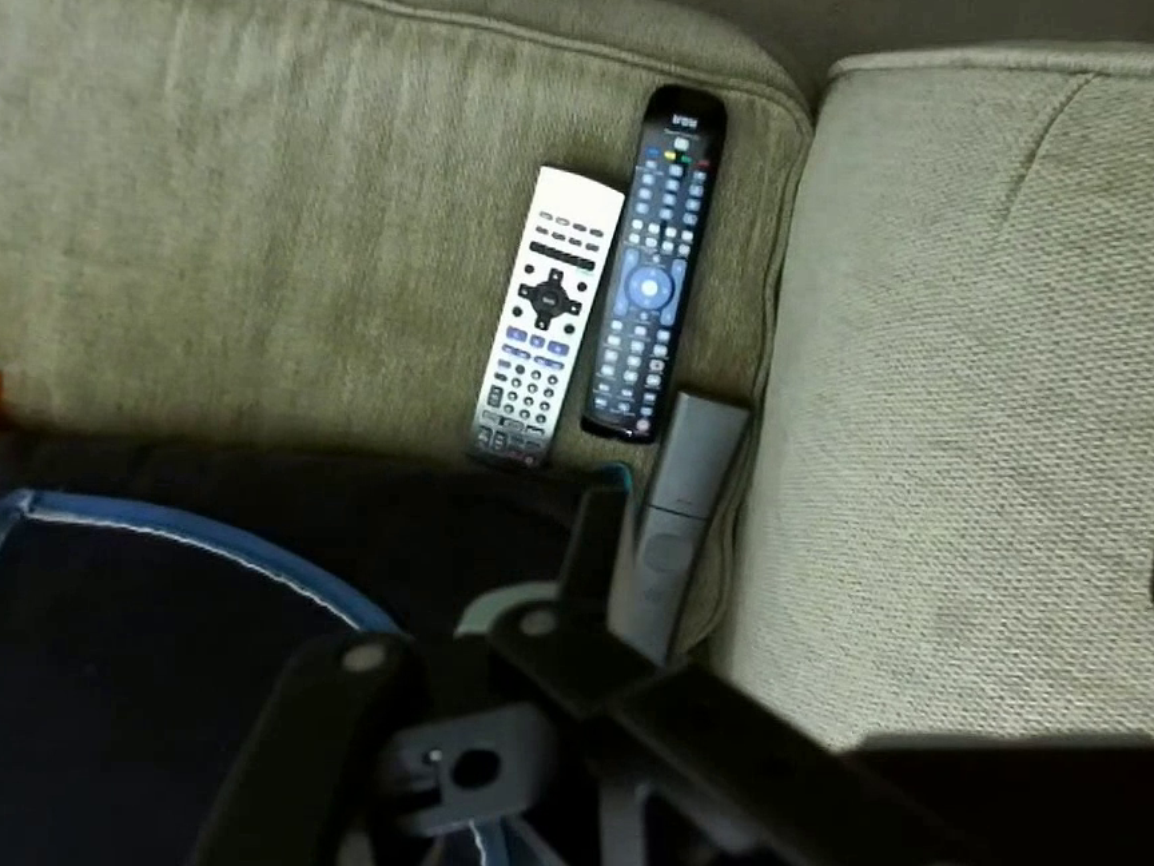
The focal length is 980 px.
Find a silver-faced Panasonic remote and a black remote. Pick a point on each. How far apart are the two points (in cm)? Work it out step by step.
Silver-faced Panasonic remote: pixel (569, 238), depth ~ 57.7 cm
Black remote: pixel (664, 218), depth ~ 57.2 cm
Difference in the image plane ~ 5.7 cm
Depth difference = 57.7 - 57.2 = 0.5 cm
Total distance = sqrt(difference in the image plane**2 + depth difference**2) = sqrt(5.7**2 + 0.5**2) = 5.7 cm
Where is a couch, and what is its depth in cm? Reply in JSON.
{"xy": [1110, 271], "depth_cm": 33.6}
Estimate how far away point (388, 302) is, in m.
0.61
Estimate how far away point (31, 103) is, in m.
0.60
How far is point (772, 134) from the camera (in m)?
0.58
